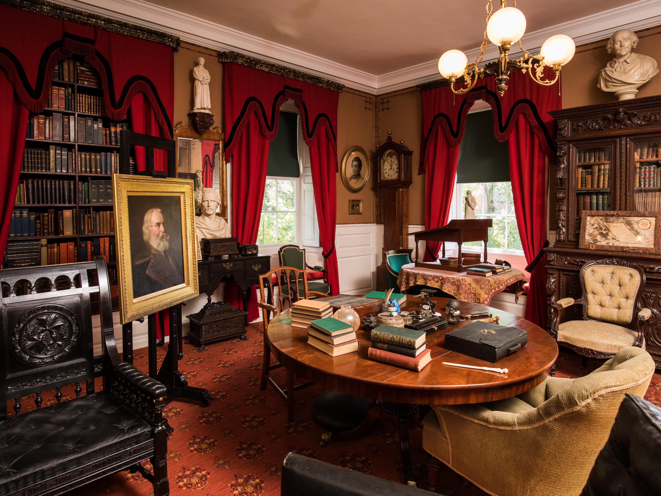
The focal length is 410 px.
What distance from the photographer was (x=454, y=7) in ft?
13.4

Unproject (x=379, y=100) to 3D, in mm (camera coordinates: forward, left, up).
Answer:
(6510, -761, 2311)

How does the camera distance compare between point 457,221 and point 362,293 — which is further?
point 362,293

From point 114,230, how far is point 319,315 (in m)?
1.26

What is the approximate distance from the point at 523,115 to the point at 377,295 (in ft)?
10.7

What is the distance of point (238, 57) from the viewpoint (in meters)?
4.69

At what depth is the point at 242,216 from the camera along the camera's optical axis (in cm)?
489

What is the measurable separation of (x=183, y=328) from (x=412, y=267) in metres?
2.69

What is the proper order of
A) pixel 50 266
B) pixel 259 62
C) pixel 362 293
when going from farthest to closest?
pixel 362 293
pixel 259 62
pixel 50 266

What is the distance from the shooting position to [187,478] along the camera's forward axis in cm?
216

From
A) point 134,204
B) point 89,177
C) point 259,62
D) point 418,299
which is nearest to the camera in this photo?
point 134,204

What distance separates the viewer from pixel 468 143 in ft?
18.4

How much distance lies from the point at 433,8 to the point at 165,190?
10.5ft

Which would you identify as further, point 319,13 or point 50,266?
point 319,13

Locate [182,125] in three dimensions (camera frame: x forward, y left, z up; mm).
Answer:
(4389, 1589, 1311)

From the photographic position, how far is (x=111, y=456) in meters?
1.67

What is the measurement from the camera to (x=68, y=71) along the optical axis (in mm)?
3647

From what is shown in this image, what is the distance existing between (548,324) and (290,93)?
3946 mm

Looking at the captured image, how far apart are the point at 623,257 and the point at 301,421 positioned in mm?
3195

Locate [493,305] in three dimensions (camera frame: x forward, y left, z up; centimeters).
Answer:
(532, -207, -73)

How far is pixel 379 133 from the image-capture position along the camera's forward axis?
6521mm

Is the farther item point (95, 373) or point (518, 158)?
point (518, 158)

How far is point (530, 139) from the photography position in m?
4.80
